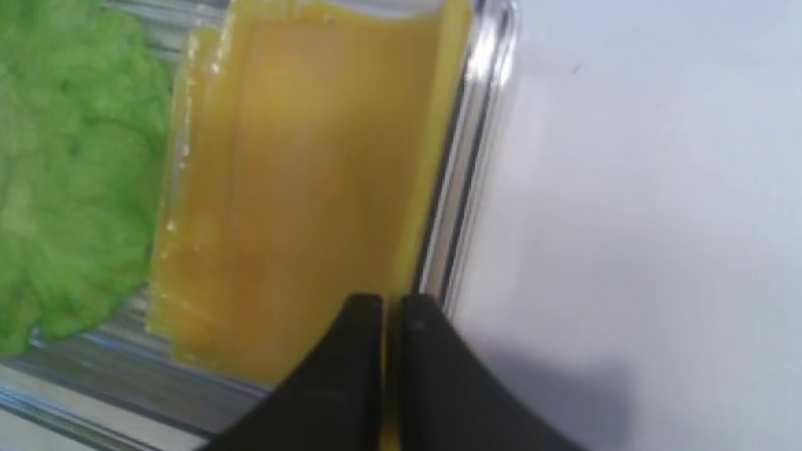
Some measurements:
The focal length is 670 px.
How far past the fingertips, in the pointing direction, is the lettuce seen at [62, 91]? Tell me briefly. 8.7 cm ahead.
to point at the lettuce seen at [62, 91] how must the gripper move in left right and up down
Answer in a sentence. I'd say 9.3 cm left and 2.8 cm up.
